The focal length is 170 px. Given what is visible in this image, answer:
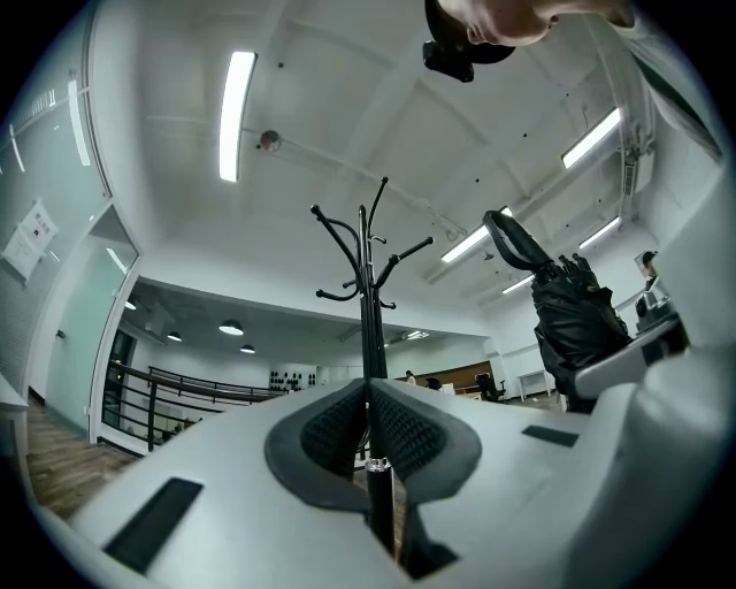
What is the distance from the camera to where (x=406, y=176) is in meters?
2.421

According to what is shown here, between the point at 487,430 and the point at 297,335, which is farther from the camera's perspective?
the point at 297,335

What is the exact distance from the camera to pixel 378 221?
118.45 inches

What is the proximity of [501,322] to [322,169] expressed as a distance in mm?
6826

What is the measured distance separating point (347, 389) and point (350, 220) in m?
3.181

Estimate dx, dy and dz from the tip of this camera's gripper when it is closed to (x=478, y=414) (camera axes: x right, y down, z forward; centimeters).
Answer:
(3.6, -0.5, -5.5)

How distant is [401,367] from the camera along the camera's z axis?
595.4 cm

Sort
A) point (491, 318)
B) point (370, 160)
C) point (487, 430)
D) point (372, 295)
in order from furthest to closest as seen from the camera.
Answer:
point (491, 318)
point (370, 160)
point (372, 295)
point (487, 430)

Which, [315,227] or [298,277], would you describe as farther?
[315,227]

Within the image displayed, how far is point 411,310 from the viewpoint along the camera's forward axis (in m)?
3.718

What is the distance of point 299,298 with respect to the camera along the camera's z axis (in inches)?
101.78

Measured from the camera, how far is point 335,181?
232.3 centimetres

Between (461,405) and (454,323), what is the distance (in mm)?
4982

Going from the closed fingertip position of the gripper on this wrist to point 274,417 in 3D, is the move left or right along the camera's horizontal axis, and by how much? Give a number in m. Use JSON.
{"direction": "left", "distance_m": 0.046}

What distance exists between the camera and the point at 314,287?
9.166 feet

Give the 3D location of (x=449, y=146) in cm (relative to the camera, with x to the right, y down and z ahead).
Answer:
(119.6, -218.8, 197.2)

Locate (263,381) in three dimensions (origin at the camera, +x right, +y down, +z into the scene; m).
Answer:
(-3.142, 2.633, 4.461)

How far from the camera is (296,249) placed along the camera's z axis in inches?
111.98

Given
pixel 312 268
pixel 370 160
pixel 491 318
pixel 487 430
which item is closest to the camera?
pixel 487 430

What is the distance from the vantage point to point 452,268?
386.1 centimetres

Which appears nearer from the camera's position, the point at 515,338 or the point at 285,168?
the point at 285,168

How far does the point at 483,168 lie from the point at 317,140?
8.604 ft

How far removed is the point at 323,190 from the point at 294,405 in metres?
2.976

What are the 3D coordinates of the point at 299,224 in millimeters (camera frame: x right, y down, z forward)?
(-1289, -1306, 3014)

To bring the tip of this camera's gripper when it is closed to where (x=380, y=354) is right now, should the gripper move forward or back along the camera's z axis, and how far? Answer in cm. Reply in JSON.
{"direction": "forward", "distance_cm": 26.5}

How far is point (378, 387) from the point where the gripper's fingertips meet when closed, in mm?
16

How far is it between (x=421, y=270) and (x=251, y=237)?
12.217ft
